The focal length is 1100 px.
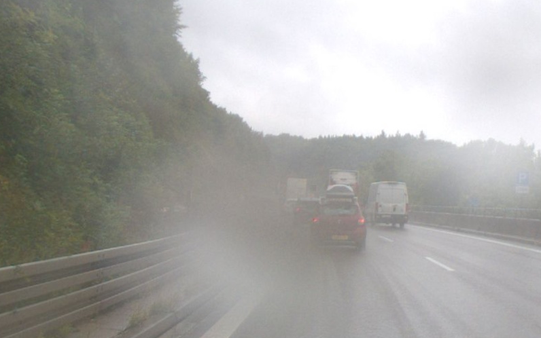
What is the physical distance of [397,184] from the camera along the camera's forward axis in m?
62.7

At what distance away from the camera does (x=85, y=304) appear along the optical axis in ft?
40.0

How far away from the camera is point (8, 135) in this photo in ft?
63.0

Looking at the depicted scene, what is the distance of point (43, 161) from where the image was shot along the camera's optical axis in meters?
19.1

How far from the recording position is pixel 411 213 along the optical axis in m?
62.7

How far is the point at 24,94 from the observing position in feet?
62.6

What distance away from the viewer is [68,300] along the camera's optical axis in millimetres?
11417

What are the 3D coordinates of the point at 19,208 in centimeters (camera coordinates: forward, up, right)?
(1640, -55, -360)

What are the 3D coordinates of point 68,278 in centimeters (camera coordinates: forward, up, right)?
(1127, -105, -200)

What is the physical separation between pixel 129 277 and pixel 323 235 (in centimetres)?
1757

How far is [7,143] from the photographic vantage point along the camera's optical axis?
19.0 m

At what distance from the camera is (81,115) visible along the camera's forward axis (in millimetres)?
21905

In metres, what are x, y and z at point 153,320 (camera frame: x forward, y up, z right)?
(13.00, -1.69, -1.35)
